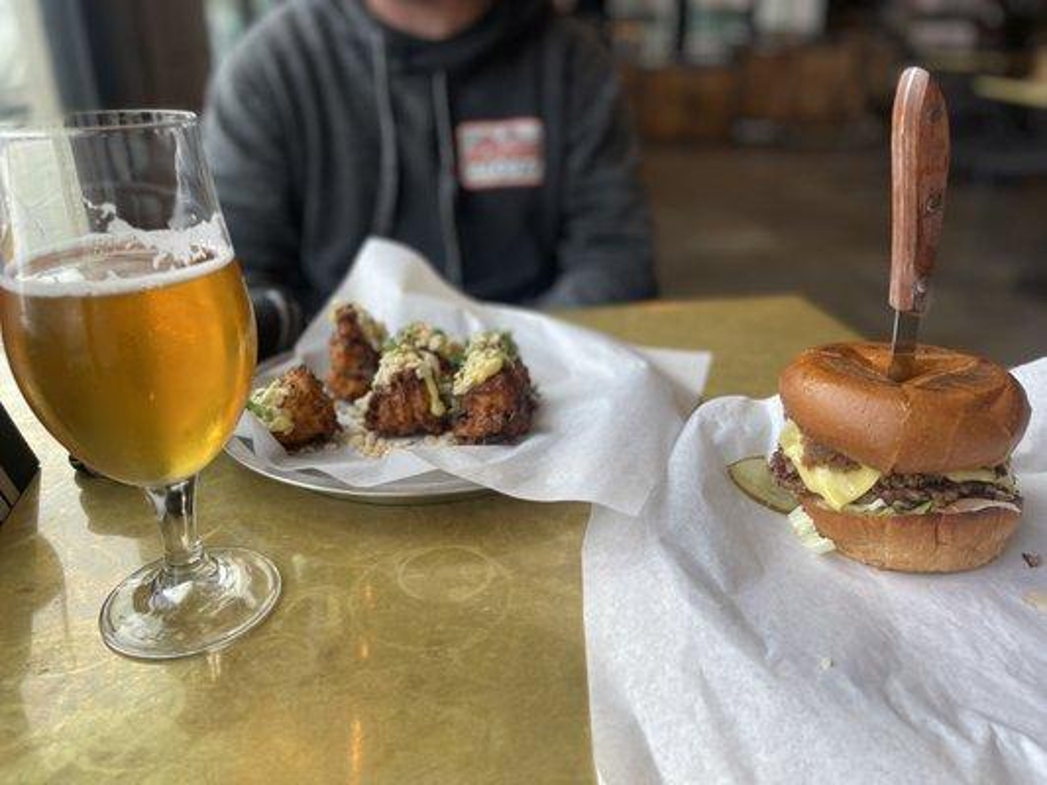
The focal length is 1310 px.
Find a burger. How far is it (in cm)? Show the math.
Position in the image: (902, 456)
Edge pixels: (782, 405), (1020, 505)
Size in the image = √((1020 - 782)² + (505 - 405)²) = 258 px
True size ≈ 12.1 cm
Depth = focal length × true size / size in the image = 1310 × 12.1 / 258 = 61.4 cm
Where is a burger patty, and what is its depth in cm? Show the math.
Position in the image: (898, 485)
Edge pixels: (771, 471), (1020, 499)
Size in the image = √((1020 - 771)² + (499 - 471)²) = 251 px
True size ≈ 11.9 cm
Depth = focal length × true size / size in the image = 1310 × 11.9 / 251 = 62.1 cm
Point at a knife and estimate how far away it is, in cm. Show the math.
Position in the image: (916, 207)
Edge pixels: (904, 379), (924, 73)
Size in the image = √((924 - 904)² + (379 - 73)²) = 307 px
True size ≈ 13.5 cm
Depth = focal length × true size / size in the image = 1310 × 13.5 / 307 = 57.6 cm
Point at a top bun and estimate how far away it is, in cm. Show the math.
Position in the image: (908, 409)
Edge pixels: (778, 389), (1028, 422)
Size in the image = √((1028 - 778)² + (422 - 389)²) = 252 px
True size ≈ 11.7 cm
Depth = focal length × true size / size in the image = 1310 × 11.7 / 252 = 60.8 cm
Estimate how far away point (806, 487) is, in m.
0.648
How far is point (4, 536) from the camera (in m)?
0.663
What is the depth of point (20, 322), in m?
0.555
